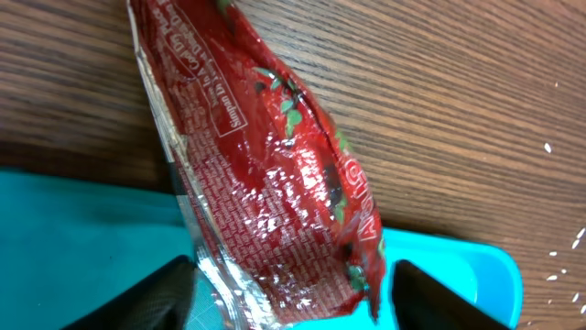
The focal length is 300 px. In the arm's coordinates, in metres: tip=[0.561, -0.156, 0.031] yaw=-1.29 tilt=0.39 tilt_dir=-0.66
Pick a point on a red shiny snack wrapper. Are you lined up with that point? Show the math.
Red shiny snack wrapper: at (257, 148)
Where the gripper would land: (291, 271)
Offset right in the picture ≈ -0.013 m
Offset up in the picture ≈ 0.042 m
Picture right, in the arm's axes = (cos(yaw), sin(yaw)) = (cos(-1.29), sin(-1.29)) = (0.277, -0.961)
Picture up, in the arm's axes = (-sin(yaw), cos(yaw)) = (0.961, 0.277)
Move = offset right * picture right + offset up * picture up = -0.013 * (0.277, -0.961) + 0.042 * (0.961, 0.277) = (0.037, 0.024) m
Goal = tip + move = (0.561, -0.156) + (0.037, 0.024) = (0.598, -0.132) m
Length of the move = sqrt(0.037^2 + 0.024^2) = 0.044 m
Lined up (within 0.02 m)? 0.044 >= 0.02, so no
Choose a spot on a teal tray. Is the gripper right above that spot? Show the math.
Teal tray: at (90, 234)
Where the gripper would land: (291, 271)
Offset right in the picture ≈ -0.064 m
Offset up in the picture ≈ 0.008 m
Picture right, in the arm's axes = (cos(yaw), sin(yaw)) = (cos(-1.29), sin(-1.29)) = (0.277, -0.961)
Picture up, in the arm's axes = (-sin(yaw), cos(yaw)) = (0.961, 0.277)
Move = offset right * picture right + offset up * picture up = -0.064 * (0.277, -0.961) + 0.008 * (0.961, 0.277) = (-0.010, 0.064) m
Goal = tip + move = (0.561, -0.156) + (-0.010, 0.064) = (0.551, -0.092) m
Length of the move = sqrt((-0.010)^2 + 0.064^2) = 0.065 m
Lined up (within 0.02 m)? 0.065 >= 0.02, so no
